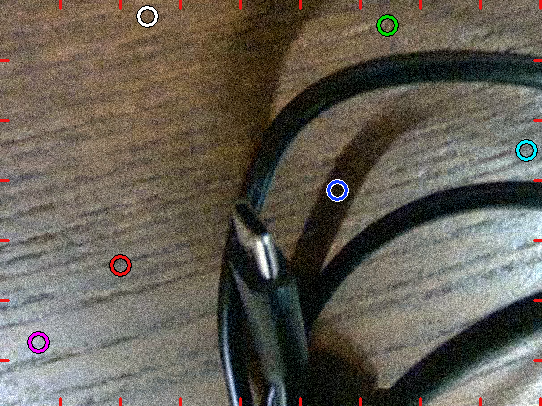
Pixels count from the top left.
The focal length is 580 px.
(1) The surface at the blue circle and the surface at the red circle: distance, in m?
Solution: ~0.031 metres
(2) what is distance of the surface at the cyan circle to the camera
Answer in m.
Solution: ~0.078 metres
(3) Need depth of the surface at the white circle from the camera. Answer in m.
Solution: ~0.070 metres
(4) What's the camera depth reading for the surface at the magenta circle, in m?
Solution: ~0.087 metres
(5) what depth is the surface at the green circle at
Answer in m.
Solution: ~0.071 metres
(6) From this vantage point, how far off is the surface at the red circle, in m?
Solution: ~0.083 metres
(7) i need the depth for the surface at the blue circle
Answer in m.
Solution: ~0.080 metres
